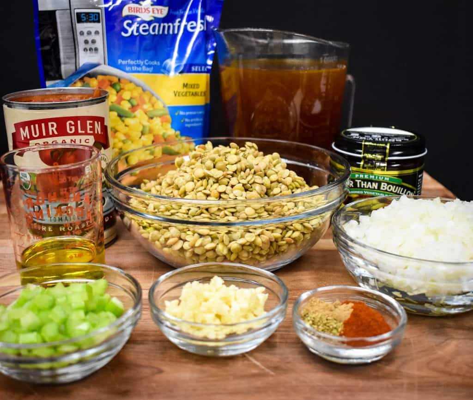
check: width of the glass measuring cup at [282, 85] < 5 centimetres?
Nope.
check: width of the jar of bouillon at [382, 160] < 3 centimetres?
Nope.
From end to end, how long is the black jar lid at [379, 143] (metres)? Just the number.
0.068
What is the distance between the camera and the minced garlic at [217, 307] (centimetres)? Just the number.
46.9
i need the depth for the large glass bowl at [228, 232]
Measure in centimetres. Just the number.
53.4
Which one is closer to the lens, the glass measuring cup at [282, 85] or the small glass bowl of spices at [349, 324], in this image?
small glass bowl of spices
